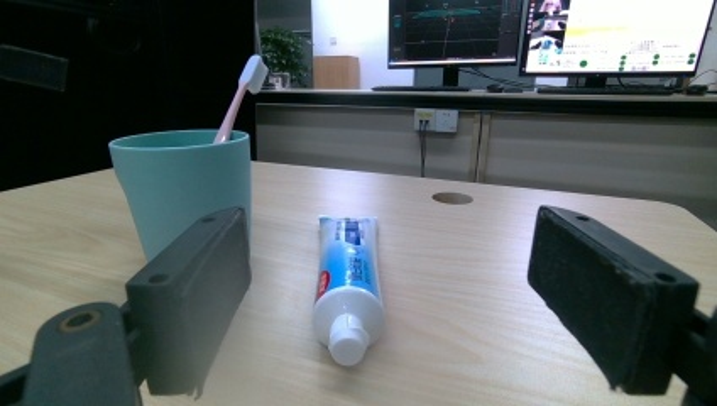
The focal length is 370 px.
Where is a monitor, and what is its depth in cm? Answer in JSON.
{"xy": [448, 34], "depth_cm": 165.7}
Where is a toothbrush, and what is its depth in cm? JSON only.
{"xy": [254, 71], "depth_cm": 29.0}
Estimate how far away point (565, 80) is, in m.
1.69
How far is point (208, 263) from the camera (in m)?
0.07
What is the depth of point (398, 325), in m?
0.22
